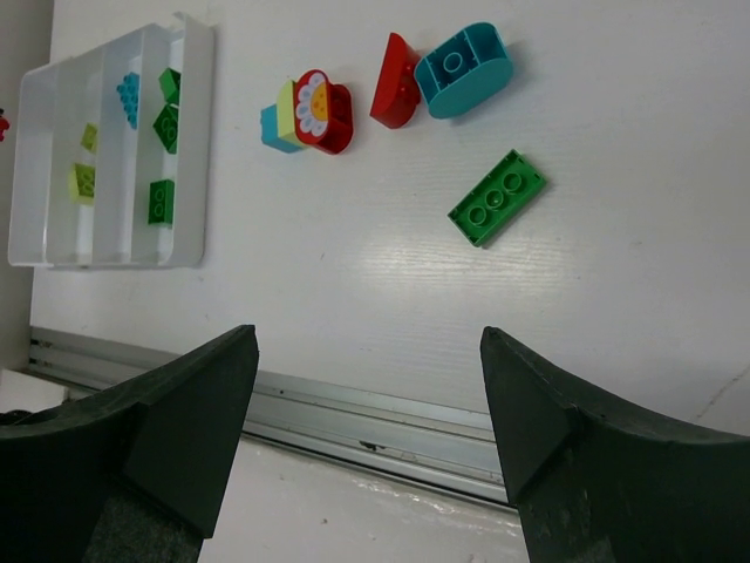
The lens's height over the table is 31.4cm.
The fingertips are 18.9cm off the table.
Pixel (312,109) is 3.3cm above the table.
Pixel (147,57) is 2.8cm above the table.
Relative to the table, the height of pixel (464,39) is 4.0cm.
